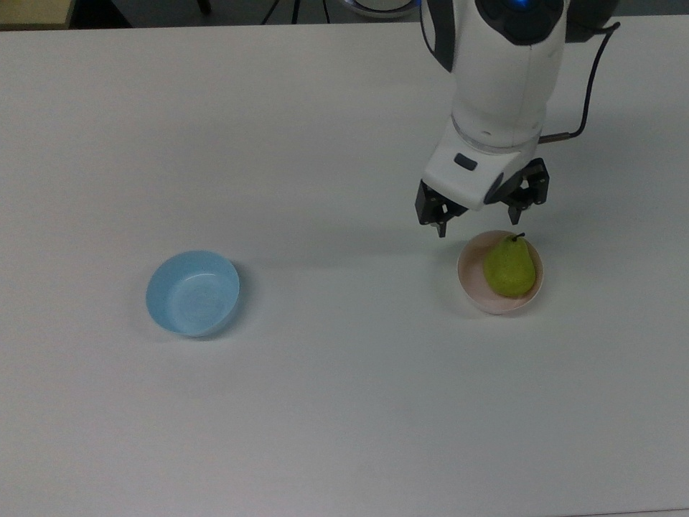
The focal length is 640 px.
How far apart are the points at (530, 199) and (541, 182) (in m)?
0.047
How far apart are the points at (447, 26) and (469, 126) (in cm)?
8.5
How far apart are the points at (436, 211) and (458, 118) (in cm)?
17.8
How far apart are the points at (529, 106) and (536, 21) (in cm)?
7.5
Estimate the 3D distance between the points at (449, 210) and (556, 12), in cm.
28.5
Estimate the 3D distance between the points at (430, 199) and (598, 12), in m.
0.247
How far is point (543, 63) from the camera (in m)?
0.492
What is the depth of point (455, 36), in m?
0.526
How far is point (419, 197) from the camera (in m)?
0.713
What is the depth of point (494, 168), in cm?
58.0
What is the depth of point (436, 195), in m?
0.699
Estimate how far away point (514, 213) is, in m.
0.769
